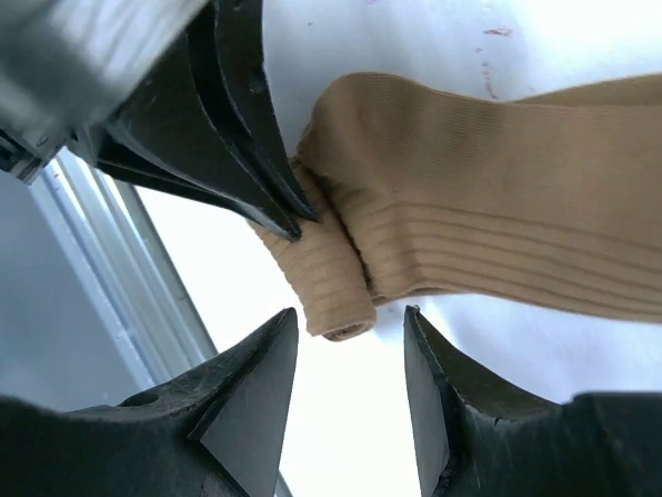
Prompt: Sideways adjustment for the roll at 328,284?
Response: left by 10mm

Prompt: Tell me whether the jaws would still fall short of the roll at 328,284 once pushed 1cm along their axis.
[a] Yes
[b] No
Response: [a] Yes

